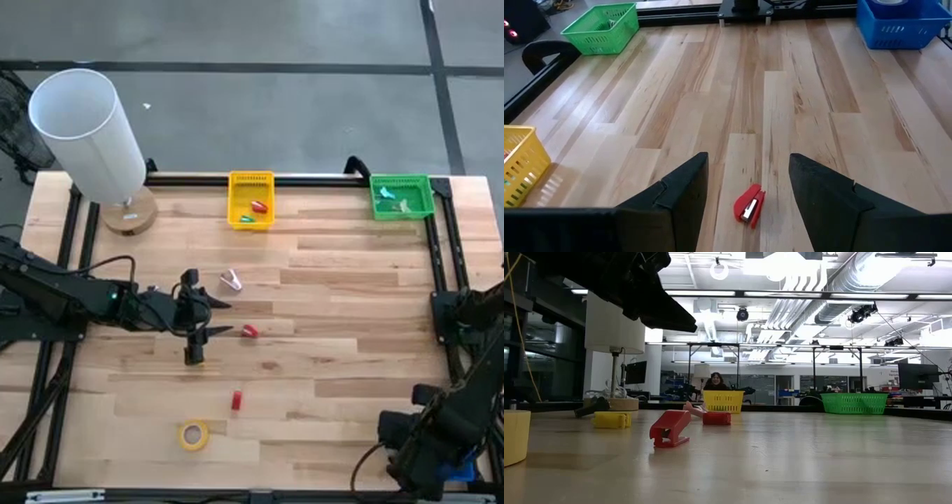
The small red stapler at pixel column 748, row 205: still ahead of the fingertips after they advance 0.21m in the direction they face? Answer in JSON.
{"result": false}
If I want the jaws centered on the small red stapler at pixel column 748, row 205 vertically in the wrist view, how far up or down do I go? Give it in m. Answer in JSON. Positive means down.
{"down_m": 0.092}
